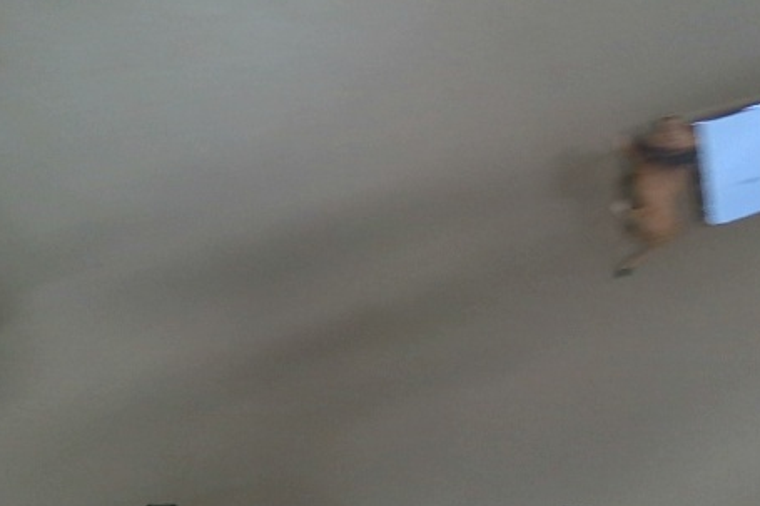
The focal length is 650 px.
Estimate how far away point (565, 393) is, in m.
0.543
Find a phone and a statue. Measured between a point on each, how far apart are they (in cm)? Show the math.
Phone: at (747, 162), depth ≈ 51.2 cm
Statue: at (652, 186), depth ≈ 49.0 cm
Offset across the image ≈ 8.7 cm
Depth offset = 51.2 - 49.0 = 2.2 cm
Distance = √(offset across the image² + depth offset²) = √(8.7² + 2.2²) = 9.0 cm
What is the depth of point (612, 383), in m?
0.549
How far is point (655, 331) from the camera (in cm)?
54.6
